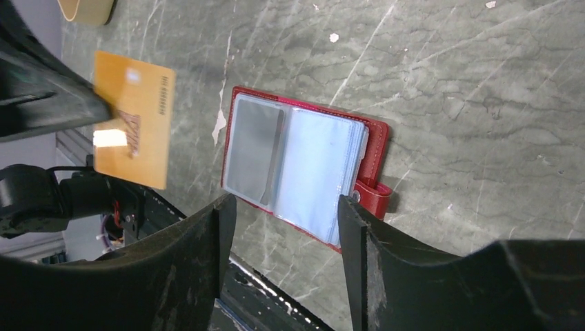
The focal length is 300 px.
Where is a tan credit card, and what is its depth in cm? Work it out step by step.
Position in the image: (134, 83)
Endpoints: (125, 179), (135, 60)
Size in pixels = √((135 − 125)² + (179 − 60)²) = 119 px
Physical size ≈ 8.1 cm
Depth = focal length × physical size ÷ size in pixels = 300 × 8.1 ÷ 119 = 20.4 cm
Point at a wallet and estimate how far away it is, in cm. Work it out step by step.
Position in the image: (303, 156)
Endpoints: (291, 224), (320, 106)
Size in pixels = √((320 − 291)² + (224 − 106)²) = 122 px
Physical size ≈ 9.8 cm
Depth = focal length × physical size ÷ size in pixels = 300 × 9.8 ÷ 122 = 24.1 cm
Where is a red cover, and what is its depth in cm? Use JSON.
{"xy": [374, 192], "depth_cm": 19.2}
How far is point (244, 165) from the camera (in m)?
0.277
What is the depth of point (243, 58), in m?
0.280
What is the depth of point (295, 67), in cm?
24.4
